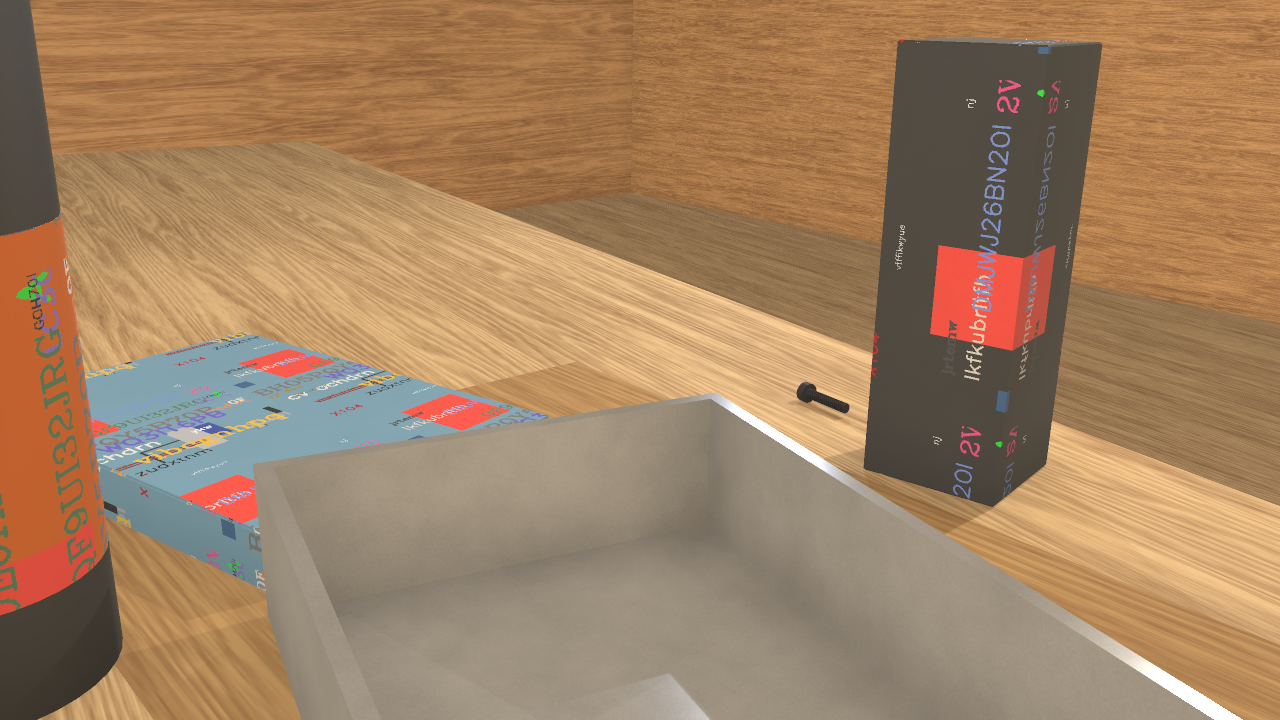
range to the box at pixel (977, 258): 498 mm
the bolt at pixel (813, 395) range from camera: 646 mm
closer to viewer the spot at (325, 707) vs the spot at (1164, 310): the spot at (325, 707)
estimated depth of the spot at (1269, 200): 3032 mm
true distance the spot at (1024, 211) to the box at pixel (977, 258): 30 mm
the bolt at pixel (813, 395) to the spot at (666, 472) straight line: 193 mm
